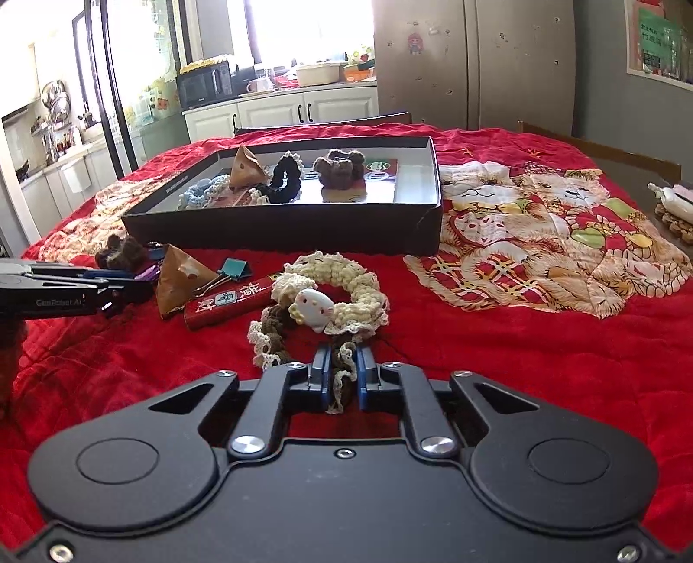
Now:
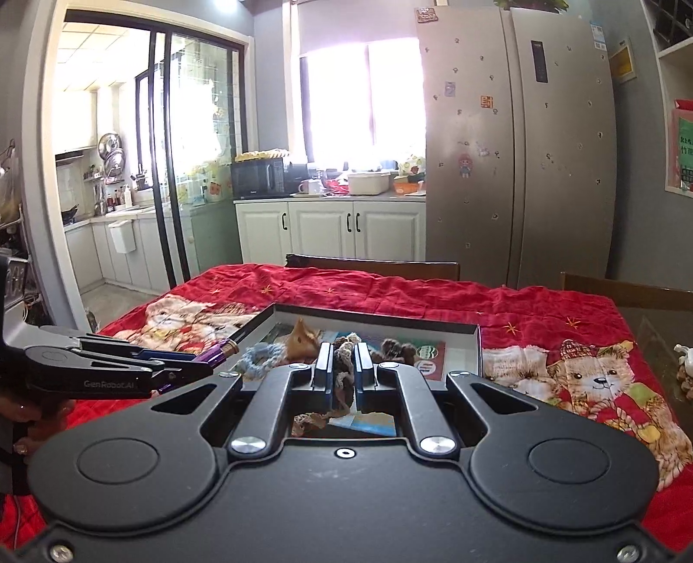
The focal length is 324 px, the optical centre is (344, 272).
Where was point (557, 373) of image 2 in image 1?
[523, 182]
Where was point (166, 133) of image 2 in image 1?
[108, 60]
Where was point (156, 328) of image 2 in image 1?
[105, 208]
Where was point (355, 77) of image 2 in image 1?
out of view
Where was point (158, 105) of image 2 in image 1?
[97, 34]
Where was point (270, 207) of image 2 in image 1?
[219, 110]
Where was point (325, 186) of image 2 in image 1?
[274, 82]
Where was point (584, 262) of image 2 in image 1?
hidden
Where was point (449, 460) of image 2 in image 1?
on the gripper
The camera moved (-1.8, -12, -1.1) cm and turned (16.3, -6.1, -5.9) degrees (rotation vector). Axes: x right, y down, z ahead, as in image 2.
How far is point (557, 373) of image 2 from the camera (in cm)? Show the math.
In image 1: (523, 182)
Lens distortion: too large to triangulate
Estimated depth ≈ 33.6 cm
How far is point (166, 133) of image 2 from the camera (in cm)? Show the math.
In image 1: (108, 60)
Lens distortion: too large to triangulate
Estimated depth ≈ 161.5 cm
